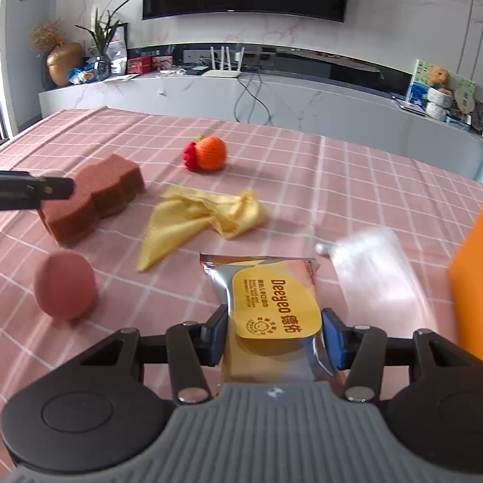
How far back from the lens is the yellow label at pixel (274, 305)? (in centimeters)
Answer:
It's about 14.4 cm away.
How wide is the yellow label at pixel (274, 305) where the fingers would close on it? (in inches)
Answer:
I'd estimate 1.7 in.
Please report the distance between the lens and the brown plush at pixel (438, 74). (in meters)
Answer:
Maybe 1.124 m.
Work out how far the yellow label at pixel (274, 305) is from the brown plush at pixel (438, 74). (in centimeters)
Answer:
Looks like 160.4 cm.
